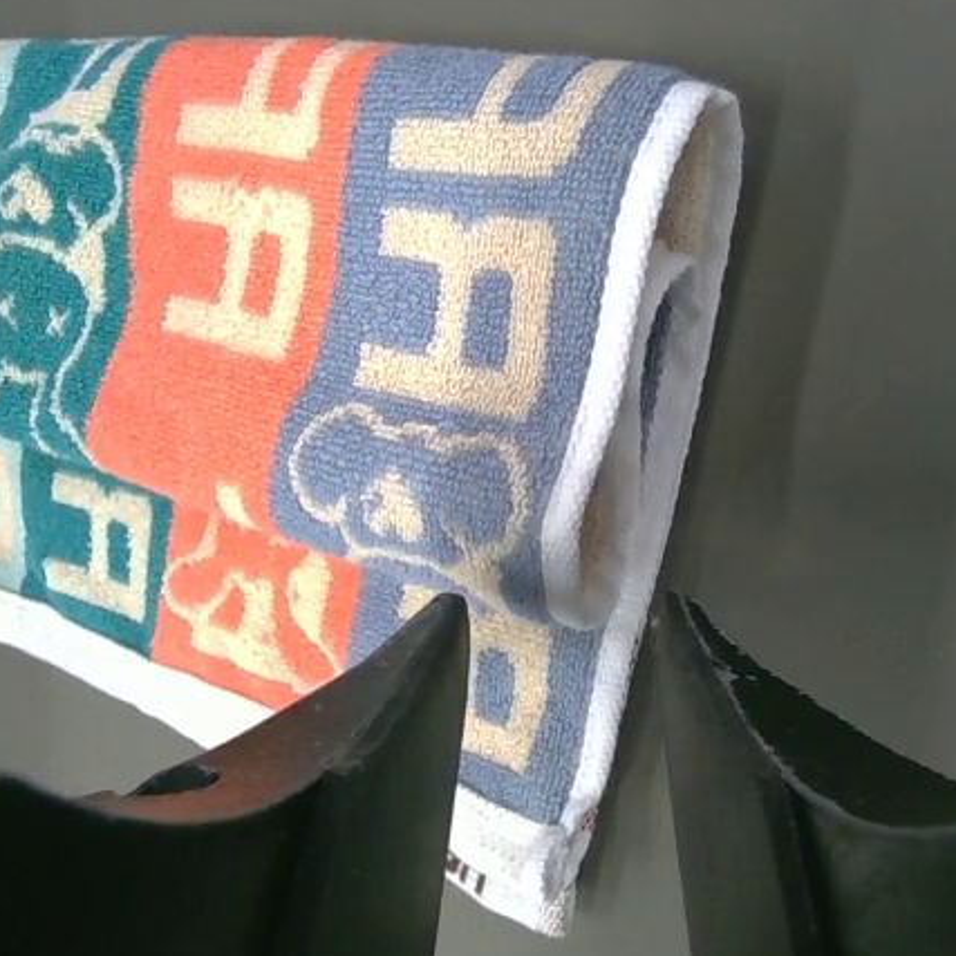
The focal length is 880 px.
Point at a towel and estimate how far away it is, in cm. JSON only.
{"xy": [274, 341], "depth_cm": 17.5}
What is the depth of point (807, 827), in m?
0.060
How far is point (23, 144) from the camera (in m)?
0.205
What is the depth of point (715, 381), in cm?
16.4
